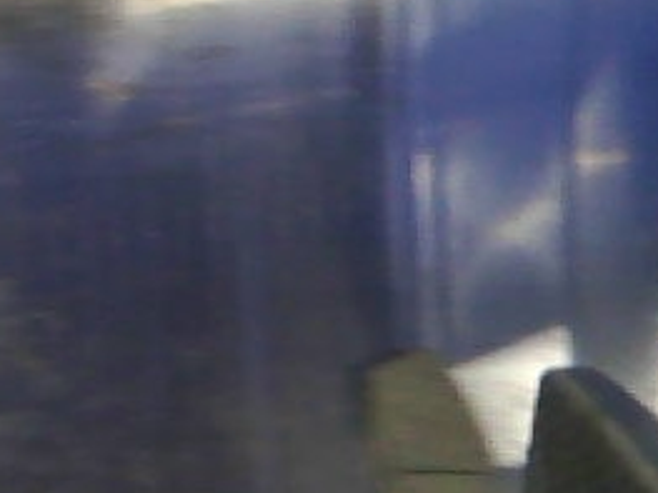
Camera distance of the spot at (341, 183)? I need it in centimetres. Its depth is about 49.3 cm.
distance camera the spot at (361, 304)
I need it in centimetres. I'd estimate 44.2 cm.
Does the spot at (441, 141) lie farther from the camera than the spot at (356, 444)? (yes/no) Yes.
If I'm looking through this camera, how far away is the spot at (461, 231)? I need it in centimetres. Maybe 48.0 cm.
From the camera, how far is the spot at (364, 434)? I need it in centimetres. The depth is 39.7 cm.
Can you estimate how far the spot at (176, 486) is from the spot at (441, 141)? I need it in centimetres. Approximately 21.0 cm.
